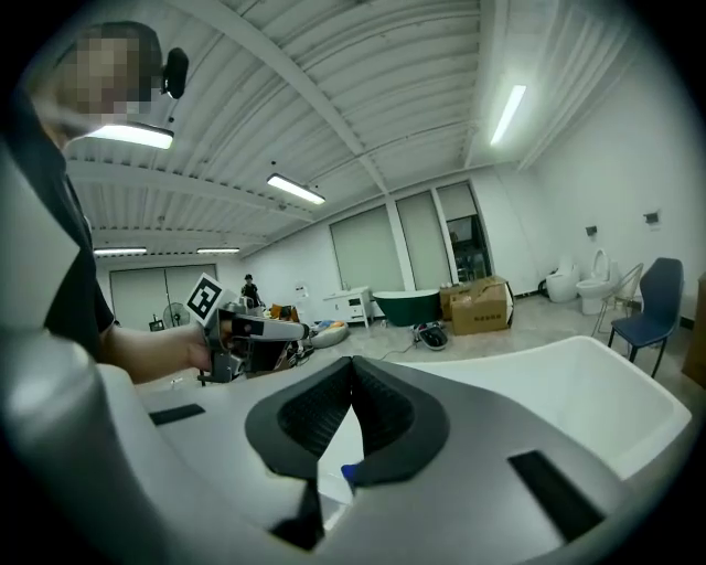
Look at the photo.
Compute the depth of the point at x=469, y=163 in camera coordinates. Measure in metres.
~2.39 m

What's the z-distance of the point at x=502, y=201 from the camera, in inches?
~98 in

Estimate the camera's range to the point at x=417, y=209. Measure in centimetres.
~336 cm

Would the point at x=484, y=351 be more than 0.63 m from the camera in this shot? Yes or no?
Yes

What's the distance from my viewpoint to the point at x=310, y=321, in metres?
~4.58 m

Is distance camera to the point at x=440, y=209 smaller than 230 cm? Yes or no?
No

